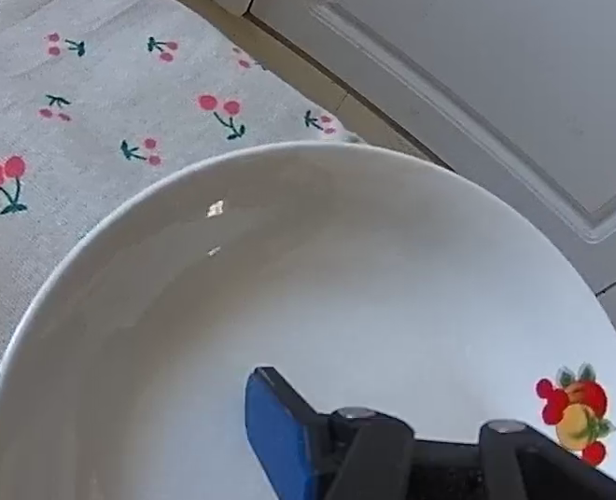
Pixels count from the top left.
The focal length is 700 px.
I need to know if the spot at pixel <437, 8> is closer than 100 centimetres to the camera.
Yep.

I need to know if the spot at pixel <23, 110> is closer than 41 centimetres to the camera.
Yep.

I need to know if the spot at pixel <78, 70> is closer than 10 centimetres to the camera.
Nope.

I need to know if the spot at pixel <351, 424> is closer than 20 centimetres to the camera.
Yep.

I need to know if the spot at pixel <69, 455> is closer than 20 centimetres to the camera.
Yep.

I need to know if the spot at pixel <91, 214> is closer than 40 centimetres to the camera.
Yep.

